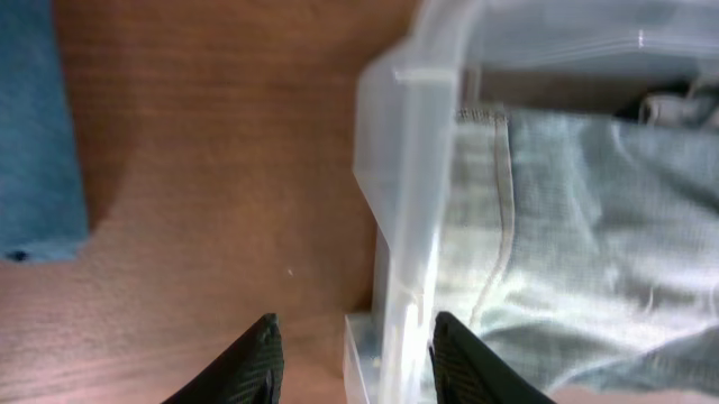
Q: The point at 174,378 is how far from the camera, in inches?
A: Roughly 9.4 in from the viewpoint.
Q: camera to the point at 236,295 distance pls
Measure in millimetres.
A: It's 232 mm away.
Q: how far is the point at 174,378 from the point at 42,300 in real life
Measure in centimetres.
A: Looks like 9.1 cm.
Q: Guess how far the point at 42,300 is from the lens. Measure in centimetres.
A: I'd say 20.4 cm.
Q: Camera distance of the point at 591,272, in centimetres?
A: Roughly 22.6 cm from the viewpoint.
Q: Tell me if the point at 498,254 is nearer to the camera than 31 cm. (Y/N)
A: Y
